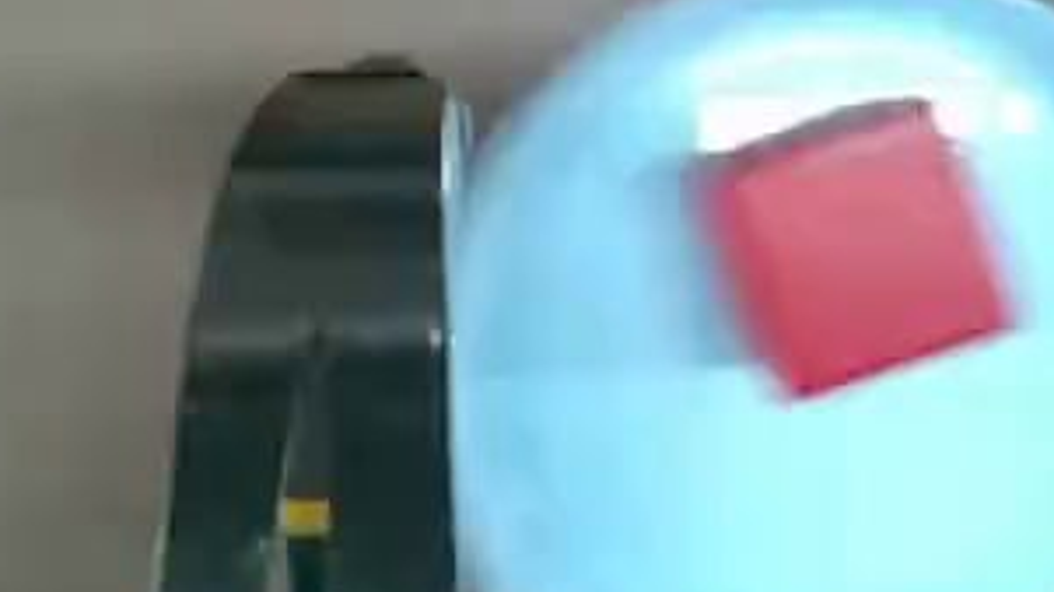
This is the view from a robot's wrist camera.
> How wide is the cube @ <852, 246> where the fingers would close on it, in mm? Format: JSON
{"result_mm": 53}
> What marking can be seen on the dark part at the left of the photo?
A small yellow-orange rectangle
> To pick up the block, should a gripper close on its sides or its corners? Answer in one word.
Sides
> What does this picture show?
A red block rests on a shiny light blue round dish, next to a dark gripper finger over a grayish surface.
